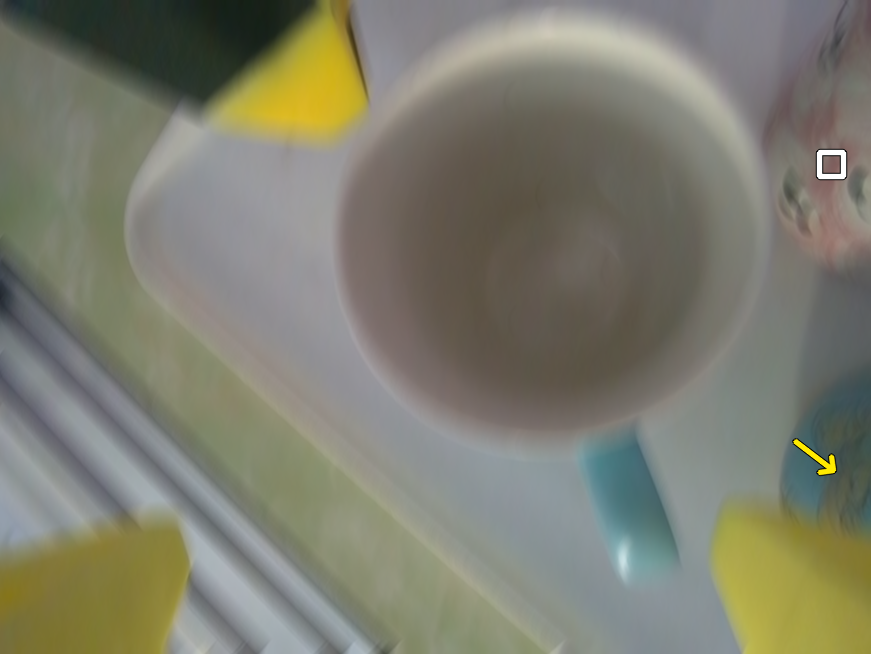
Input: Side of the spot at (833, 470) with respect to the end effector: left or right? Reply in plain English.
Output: It's right for the spot at (833, 470).
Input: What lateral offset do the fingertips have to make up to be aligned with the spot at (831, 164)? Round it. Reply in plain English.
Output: It comes to 10 cm to the right.
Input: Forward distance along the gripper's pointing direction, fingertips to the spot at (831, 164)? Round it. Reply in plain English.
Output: Approximately 7 cm.
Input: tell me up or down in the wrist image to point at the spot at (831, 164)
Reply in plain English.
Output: Move up in the image.
